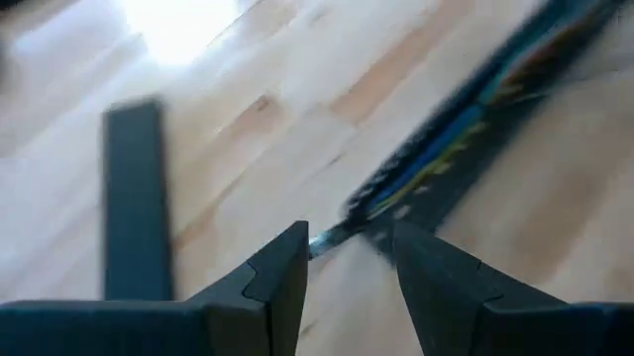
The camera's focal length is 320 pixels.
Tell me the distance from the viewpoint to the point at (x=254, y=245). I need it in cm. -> 24.1 centimeters.
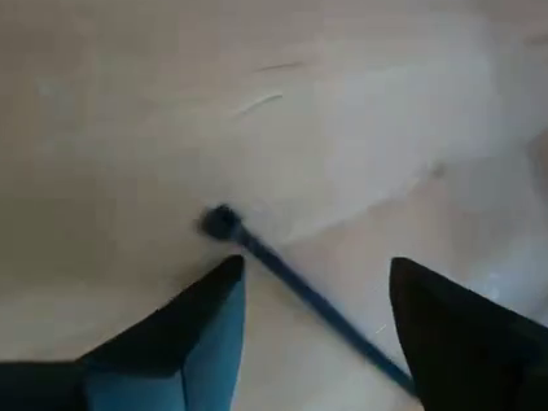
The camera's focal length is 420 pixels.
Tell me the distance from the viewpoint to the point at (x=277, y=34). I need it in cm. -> 11.8 centimeters.
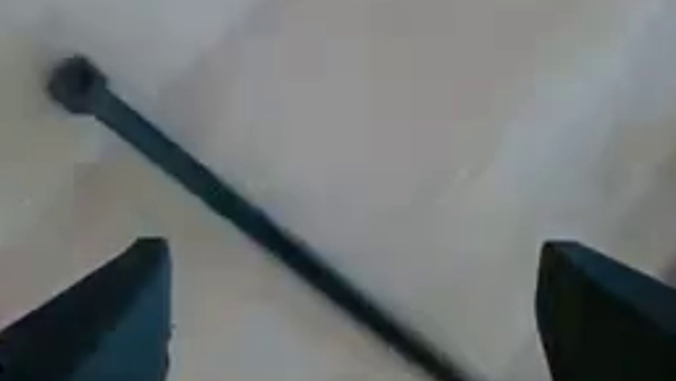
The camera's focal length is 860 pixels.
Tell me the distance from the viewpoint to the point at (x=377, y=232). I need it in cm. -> 15.2 centimeters.
